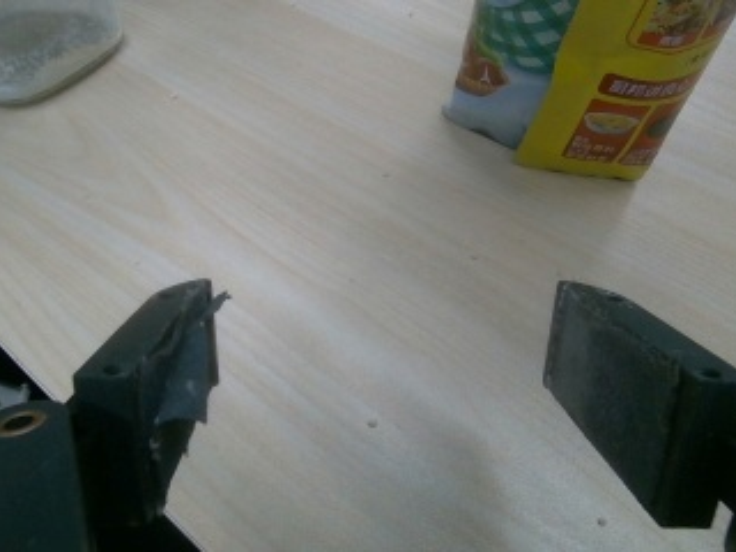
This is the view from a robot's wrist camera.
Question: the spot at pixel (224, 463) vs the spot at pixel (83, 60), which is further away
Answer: I think the spot at pixel (83, 60).

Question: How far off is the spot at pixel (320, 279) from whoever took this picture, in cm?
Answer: Close to 15.7cm.

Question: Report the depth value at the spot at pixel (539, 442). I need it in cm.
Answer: It's roughly 13.3cm from the lens.

